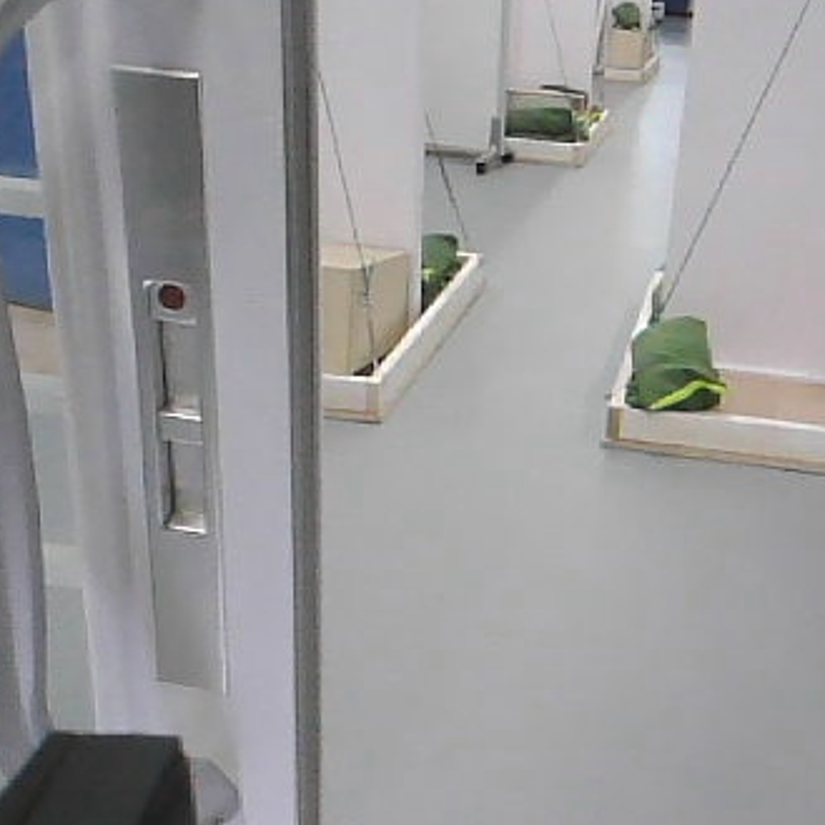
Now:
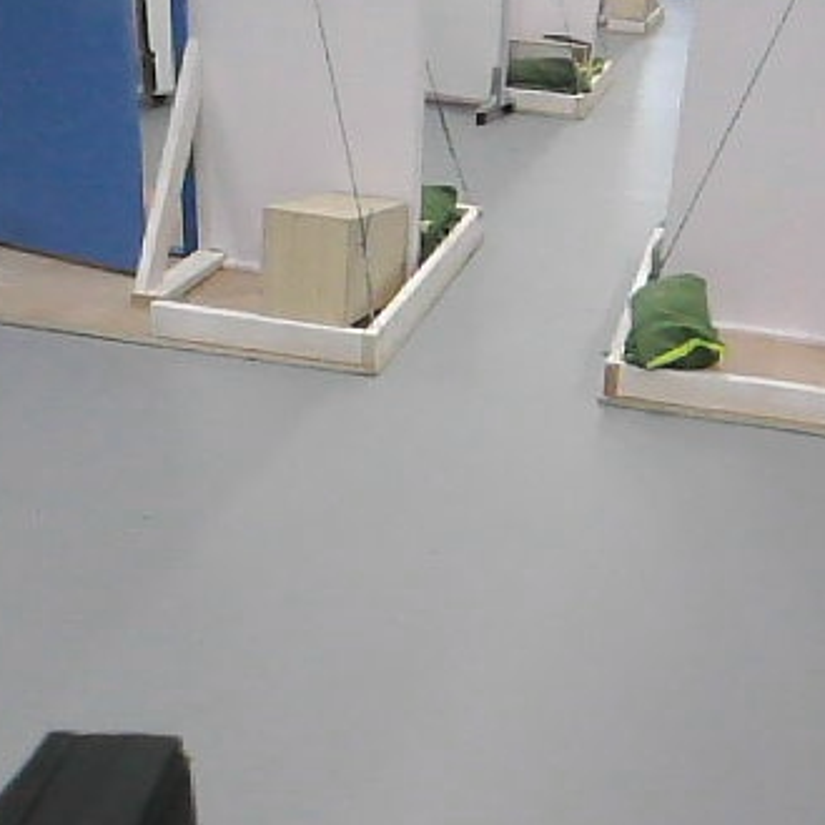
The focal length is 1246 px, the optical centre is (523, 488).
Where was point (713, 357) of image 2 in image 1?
[715, 398]
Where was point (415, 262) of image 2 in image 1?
[417, 310]
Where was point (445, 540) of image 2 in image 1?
[450, 585]
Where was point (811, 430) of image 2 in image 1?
[814, 469]
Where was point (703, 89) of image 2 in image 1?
[699, 134]
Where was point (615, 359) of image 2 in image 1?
[618, 402]
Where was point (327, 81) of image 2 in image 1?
[327, 134]
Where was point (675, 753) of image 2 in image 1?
[686, 796]
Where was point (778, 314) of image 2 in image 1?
[779, 355]
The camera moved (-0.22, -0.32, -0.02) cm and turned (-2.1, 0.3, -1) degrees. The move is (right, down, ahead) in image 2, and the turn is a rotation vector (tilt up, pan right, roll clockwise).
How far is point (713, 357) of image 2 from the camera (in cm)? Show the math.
In image 1: (715, 398)
Lens distortion: small
Without the rotation = (715, 398) rotated by (2.1, -0.3, 1) degrees = (711, 355)
Shift in x = 711 - 713 = -2 px, too small to triangulate
Depth by eye ≈ 278.0 cm
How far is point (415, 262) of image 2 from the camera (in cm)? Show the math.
In image 1: (417, 310)
Lens distortion: small
Without the rotation = (417, 310) rotated by (2.1, -0.3, 1) degrees = (413, 261)
Shift in x = 413 - 415 = -2 px, too small to triangulate
Depth by eye ≈ 326.1 cm
